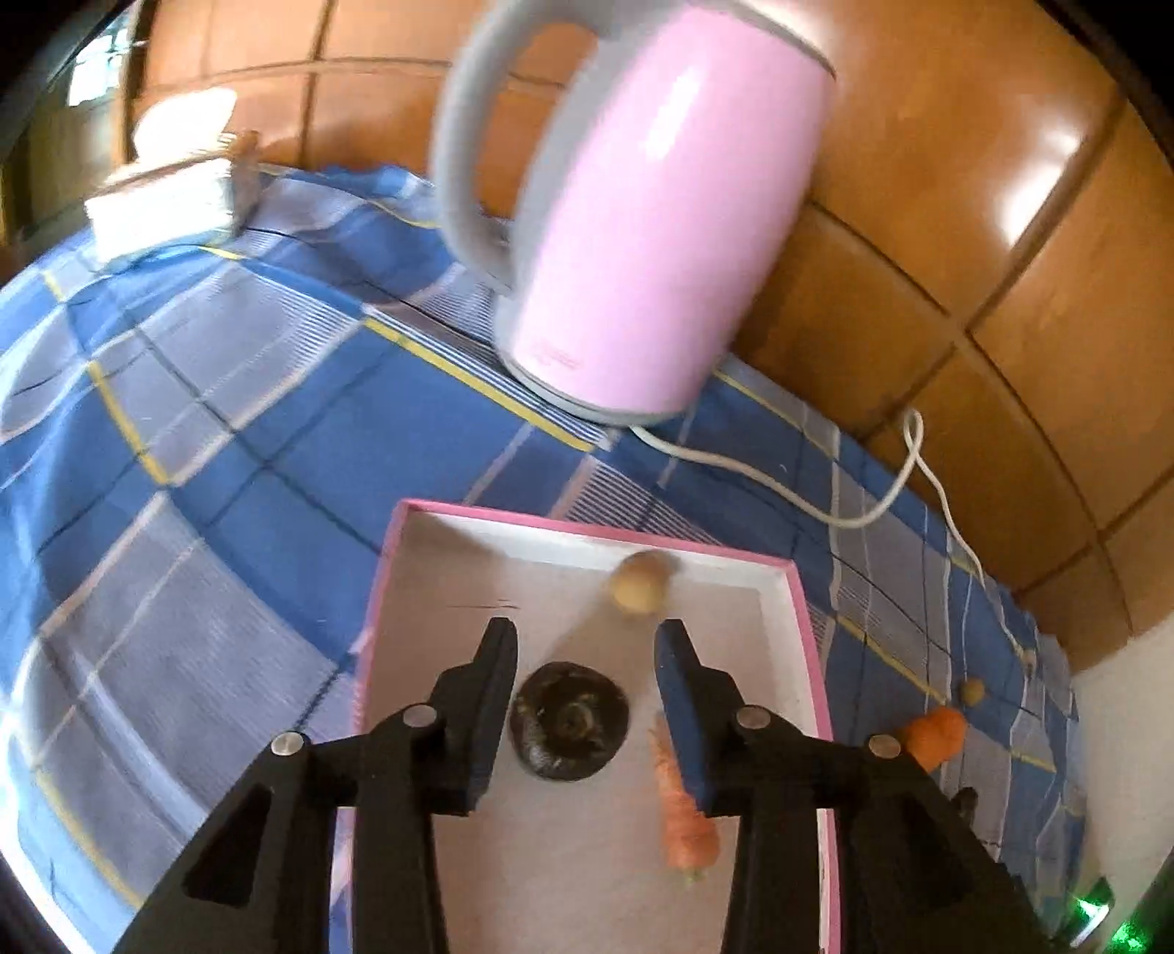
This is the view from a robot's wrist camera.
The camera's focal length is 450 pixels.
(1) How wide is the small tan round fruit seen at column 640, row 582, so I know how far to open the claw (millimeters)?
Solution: 26 mm
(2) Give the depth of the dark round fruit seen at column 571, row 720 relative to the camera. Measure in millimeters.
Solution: 142 mm
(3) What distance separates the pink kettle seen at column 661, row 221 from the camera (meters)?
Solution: 0.167 m
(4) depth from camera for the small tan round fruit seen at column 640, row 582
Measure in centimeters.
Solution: 18.9 cm
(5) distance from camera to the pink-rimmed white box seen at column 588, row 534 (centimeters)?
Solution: 18.4 cm
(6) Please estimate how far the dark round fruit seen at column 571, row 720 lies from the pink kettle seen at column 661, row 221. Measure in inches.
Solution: 8.0 in
